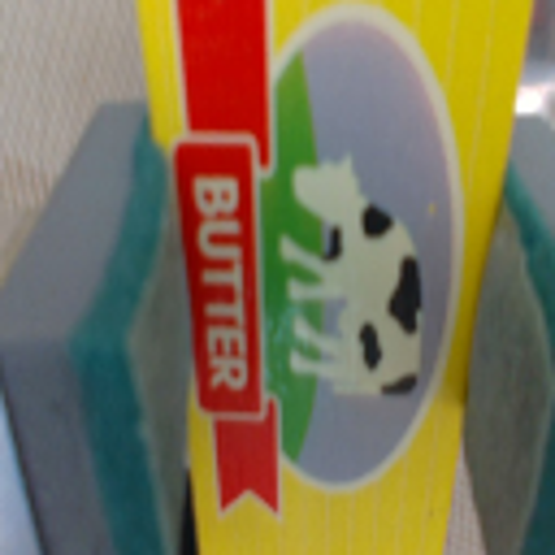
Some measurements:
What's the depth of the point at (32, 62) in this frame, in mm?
112
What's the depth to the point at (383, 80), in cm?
6.1
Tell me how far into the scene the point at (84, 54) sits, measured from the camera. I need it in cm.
11.2
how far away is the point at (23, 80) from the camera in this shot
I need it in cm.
11.3
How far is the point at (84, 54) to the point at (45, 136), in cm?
1.6
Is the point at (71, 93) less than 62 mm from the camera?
No
